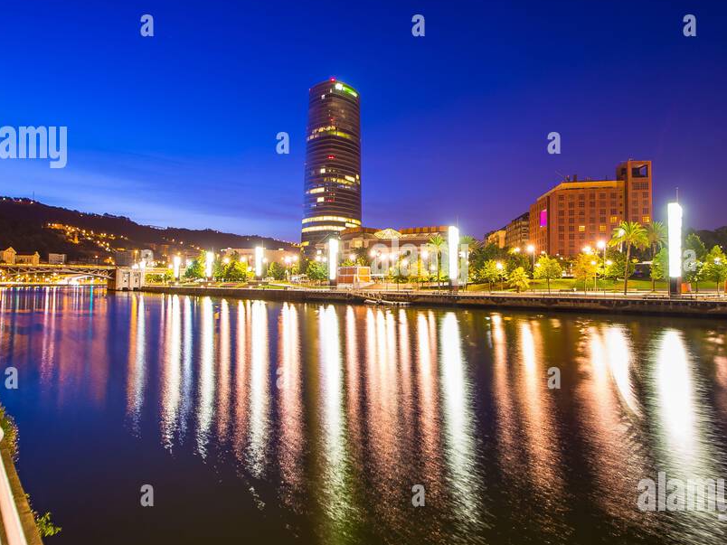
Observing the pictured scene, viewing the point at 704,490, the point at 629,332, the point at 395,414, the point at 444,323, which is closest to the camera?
the point at 704,490

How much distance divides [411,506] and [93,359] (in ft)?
97.0

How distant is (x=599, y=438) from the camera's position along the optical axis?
47.6ft

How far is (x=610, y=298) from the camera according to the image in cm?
6865

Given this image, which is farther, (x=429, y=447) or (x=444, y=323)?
(x=444, y=323)

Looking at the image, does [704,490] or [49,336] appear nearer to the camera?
[704,490]

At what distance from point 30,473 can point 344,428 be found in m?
8.20

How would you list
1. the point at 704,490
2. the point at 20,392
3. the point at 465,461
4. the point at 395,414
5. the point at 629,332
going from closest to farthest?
1. the point at 704,490
2. the point at 465,461
3. the point at 395,414
4. the point at 20,392
5. the point at 629,332

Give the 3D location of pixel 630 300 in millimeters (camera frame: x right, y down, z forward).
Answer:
(35975, 3836, 65544)

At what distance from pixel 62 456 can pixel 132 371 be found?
14.9 m

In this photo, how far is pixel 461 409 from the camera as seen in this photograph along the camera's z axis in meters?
18.4

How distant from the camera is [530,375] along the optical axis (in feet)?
82.6

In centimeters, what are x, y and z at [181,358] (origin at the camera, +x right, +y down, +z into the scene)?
(-1134, 560, 3413)

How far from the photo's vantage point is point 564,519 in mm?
9503

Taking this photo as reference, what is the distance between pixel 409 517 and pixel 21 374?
26.2m

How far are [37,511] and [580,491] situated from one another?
1155cm

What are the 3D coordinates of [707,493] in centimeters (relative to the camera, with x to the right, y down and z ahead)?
(765, 492, 1041)

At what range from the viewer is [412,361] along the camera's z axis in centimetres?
3091

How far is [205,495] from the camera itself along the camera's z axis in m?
11.6

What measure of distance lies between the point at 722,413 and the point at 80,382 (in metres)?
27.8

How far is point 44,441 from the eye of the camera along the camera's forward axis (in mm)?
16424

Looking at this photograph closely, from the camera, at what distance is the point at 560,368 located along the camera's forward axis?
27067mm

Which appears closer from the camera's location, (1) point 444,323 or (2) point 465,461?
(2) point 465,461
